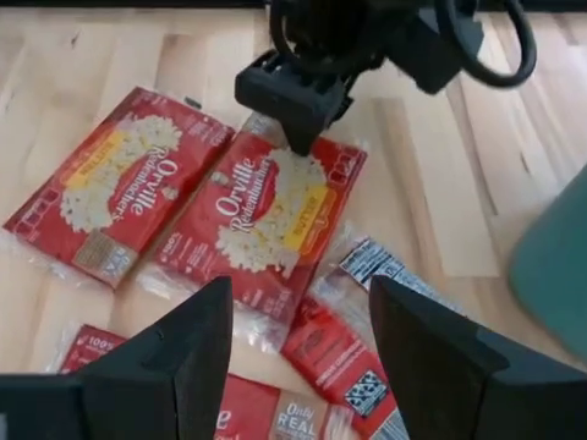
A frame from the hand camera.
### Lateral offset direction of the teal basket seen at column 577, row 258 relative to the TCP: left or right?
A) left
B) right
B

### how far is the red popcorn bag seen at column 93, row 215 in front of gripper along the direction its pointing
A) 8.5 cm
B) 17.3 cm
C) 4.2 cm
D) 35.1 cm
B

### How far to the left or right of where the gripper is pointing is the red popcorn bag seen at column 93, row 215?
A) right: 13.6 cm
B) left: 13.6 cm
B

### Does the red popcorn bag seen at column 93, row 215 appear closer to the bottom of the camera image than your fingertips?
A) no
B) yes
A

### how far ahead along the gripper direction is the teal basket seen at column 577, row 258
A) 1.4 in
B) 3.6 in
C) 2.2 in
B

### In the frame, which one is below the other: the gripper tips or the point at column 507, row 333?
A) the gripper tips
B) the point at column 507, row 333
B

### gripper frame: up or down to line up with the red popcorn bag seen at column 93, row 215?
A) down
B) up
A

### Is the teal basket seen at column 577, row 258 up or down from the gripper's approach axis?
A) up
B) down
B

